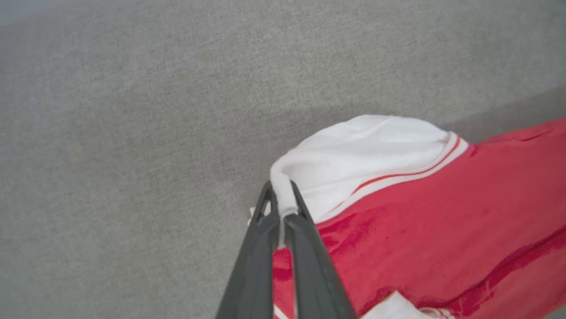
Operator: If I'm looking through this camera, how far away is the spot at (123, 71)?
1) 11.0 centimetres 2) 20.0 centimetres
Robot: 2
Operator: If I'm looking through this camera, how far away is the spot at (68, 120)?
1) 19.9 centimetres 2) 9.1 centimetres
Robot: 1
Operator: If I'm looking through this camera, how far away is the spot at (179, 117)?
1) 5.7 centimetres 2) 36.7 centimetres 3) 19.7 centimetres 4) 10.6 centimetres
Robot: 3
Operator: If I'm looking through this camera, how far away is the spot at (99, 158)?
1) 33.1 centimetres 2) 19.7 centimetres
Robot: 2
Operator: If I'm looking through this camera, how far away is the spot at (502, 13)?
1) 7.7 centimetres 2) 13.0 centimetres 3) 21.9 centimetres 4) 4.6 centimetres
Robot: 3
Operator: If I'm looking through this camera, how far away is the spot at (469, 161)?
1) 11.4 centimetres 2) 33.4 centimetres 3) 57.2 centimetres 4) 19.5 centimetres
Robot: 4
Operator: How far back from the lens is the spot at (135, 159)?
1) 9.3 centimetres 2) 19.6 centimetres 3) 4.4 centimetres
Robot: 2
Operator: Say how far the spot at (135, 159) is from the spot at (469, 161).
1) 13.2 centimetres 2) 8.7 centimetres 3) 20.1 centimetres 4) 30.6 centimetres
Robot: 4
